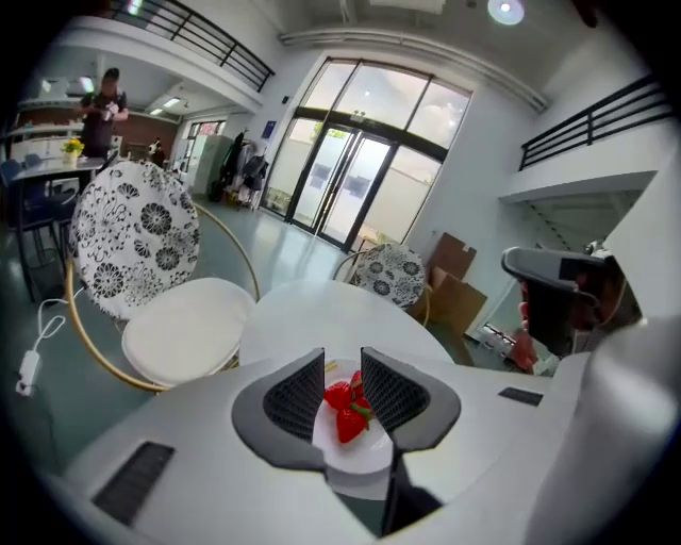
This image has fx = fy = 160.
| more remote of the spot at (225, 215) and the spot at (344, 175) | spot at (344, 175) |
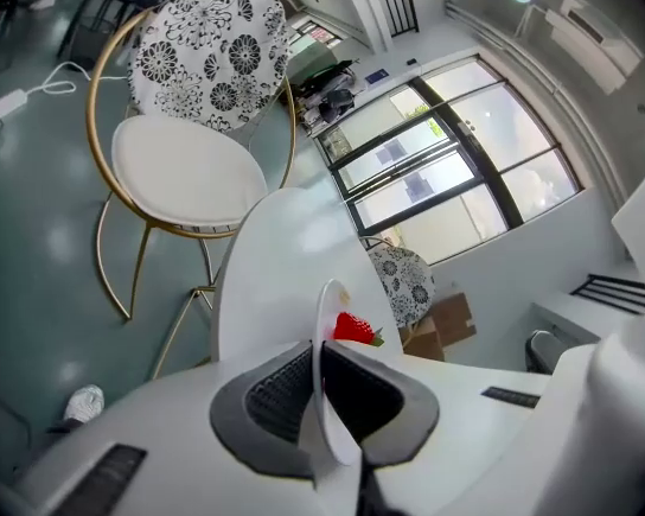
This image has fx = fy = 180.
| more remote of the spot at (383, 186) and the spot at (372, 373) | spot at (383, 186) |
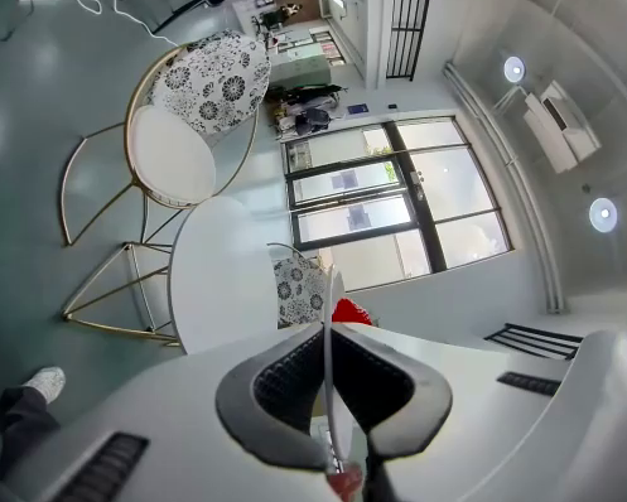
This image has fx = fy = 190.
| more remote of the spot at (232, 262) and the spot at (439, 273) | spot at (439, 273) |
